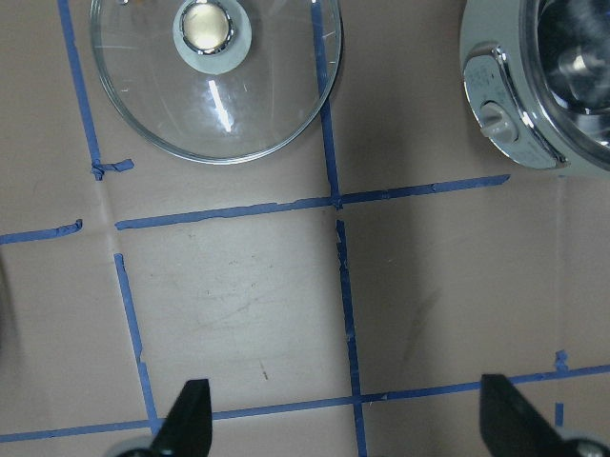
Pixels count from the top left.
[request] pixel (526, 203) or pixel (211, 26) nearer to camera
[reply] Pixel (211, 26).
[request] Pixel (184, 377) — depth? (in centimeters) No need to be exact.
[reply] 51 cm.
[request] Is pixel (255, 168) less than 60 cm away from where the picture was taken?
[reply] Yes.
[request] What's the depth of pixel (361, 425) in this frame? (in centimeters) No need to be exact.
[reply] 53 cm.
